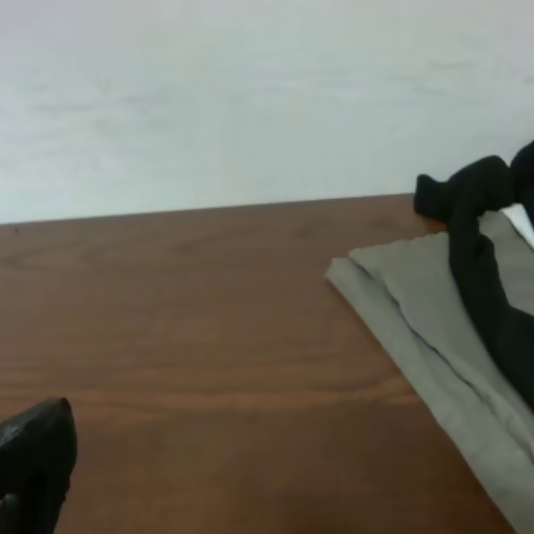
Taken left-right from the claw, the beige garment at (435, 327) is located 0.091m to the right.
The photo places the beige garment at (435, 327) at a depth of 0.361m.
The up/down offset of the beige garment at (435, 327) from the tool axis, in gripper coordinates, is 0.121m down.
